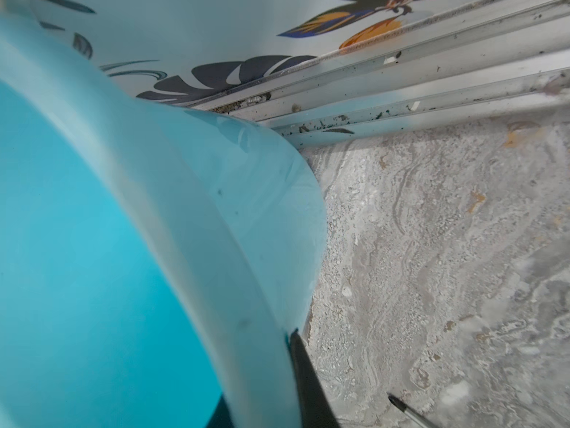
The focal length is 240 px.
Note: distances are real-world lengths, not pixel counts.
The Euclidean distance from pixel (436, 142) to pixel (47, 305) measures 24.6 centimeters.
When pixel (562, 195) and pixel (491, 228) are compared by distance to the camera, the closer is pixel (562, 195).
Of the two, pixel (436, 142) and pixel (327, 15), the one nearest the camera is pixel (327, 15).
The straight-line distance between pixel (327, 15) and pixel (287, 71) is 8.6 centimeters.
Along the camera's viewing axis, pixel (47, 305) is 12.3 centimeters out.
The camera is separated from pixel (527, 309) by 16.8 centimeters.
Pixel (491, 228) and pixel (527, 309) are 5.6 centimeters apart.
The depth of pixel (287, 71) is 22.0 centimeters.
